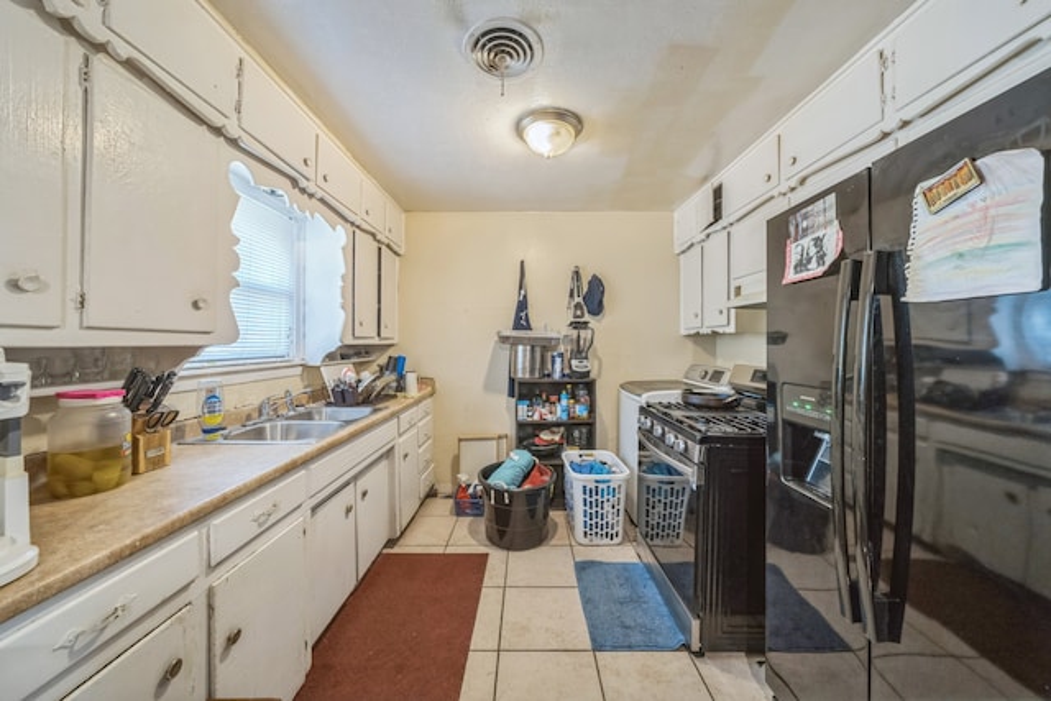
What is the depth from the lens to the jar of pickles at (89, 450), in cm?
97.8
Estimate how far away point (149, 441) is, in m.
1.149
